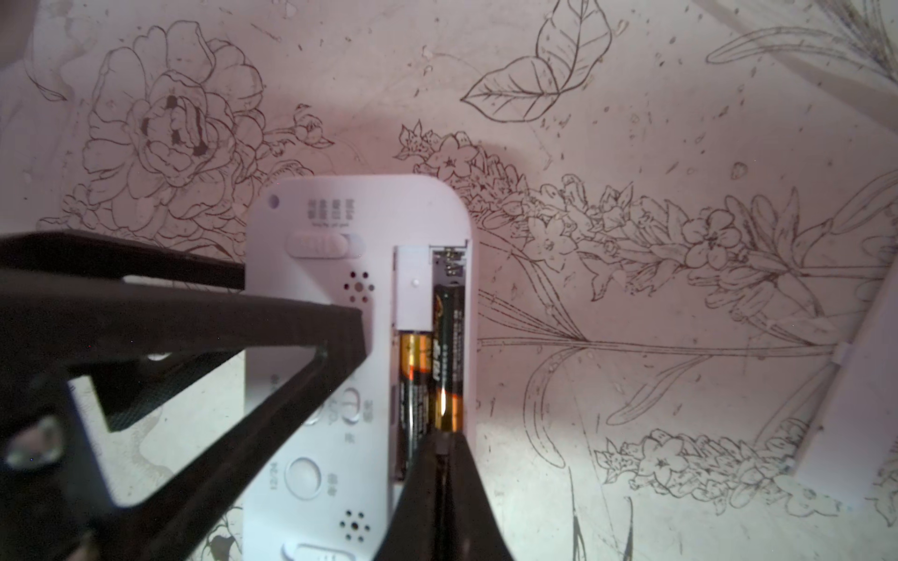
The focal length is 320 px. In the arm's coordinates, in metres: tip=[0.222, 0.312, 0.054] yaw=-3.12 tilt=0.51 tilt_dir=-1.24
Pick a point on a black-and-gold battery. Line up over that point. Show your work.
Black-and-gold battery: pixel (450, 358)
Spot straight below the gripper: (443, 455)
Offset right in the picture: about 0.002 m
Offset up in the picture: about 0.027 m
Picture right, in the arm's axes = (cos(yaw), sin(yaw)) = (cos(-3.12), sin(-3.12)) = (-1.000, -0.022)
Picture up, in the arm's axes = (-sin(yaw), cos(yaw)) = (0.022, -1.000)
Move = offset right * picture right + offset up * picture up = 0.002 * (-1.000, -0.022) + 0.027 * (0.022, -1.000) = (-0.001, -0.027) m
Target = tip + move = (0.222, 0.312) + (-0.001, -0.027) = (0.221, 0.285) m
Length of the move = sqrt((-0.001)^2 + (-0.027)^2) = 0.027 m
Lined up to begin with (within 0.02 m)? 0.027 >= 0.02, so no
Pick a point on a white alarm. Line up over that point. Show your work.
White alarm: pixel (374, 218)
Spot straight below the gripper: (443, 455)
Offset right in the picture: about -0.022 m
Offset up in the picture: about 0.066 m
Picture right, in the arm's axes = (cos(yaw), sin(yaw)) = (cos(-3.12), sin(-3.12)) = (-1.000, -0.022)
Picture up, in the arm's axes = (-sin(yaw), cos(yaw)) = (0.022, -1.000)
Move = offset right * picture right + offset up * picture up = -0.022 * (-1.000, -0.022) + 0.066 * (0.022, -1.000) = (0.023, -0.066) m
Target = tip + move = (0.222, 0.312) + (0.023, -0.066) = (0.245, 0.246) m
Length of the move = sqrt(0.023^2 + (-0.066)^2) = 0.070 m
Lined up to begin with (within 0.02 m)? 0.070 >= 0.02, so no
